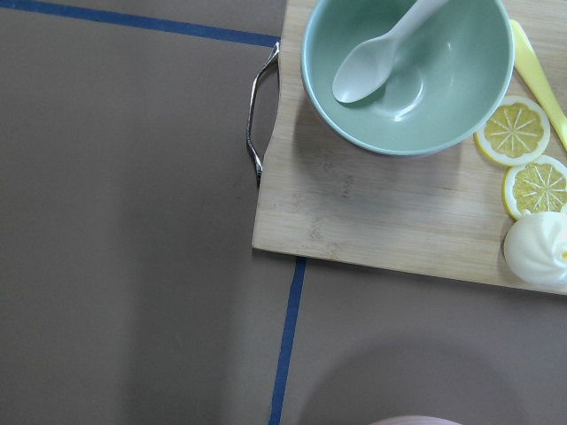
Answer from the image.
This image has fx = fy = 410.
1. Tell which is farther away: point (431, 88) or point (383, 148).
point (431, 88)
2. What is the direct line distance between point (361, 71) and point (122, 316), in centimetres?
28.3
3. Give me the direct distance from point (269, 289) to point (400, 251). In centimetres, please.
11.5
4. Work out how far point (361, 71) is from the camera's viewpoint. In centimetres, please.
31.0
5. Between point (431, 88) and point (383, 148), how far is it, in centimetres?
8.5
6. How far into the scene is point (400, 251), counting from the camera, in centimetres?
34.2
